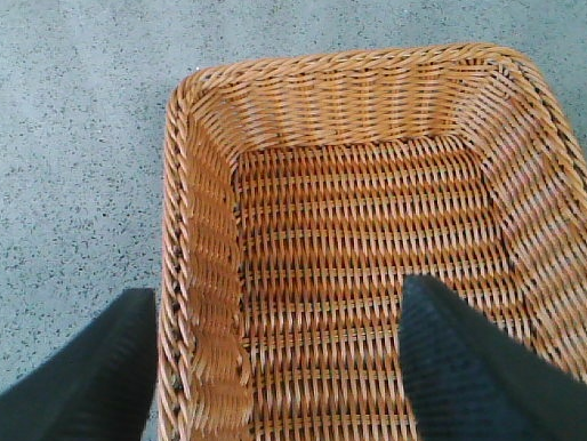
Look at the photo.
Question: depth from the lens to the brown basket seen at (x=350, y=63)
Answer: Around 36.8 centimeters.

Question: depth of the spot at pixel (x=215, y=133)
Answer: Around 38.0 centimeters.

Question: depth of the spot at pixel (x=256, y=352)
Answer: Around 33.4 centimeters.

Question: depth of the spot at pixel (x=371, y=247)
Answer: Around 36.6 centimeters.

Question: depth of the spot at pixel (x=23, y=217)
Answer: Around 38.8 centimeters.

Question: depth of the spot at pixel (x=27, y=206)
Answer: Around 39.2 centimeters.

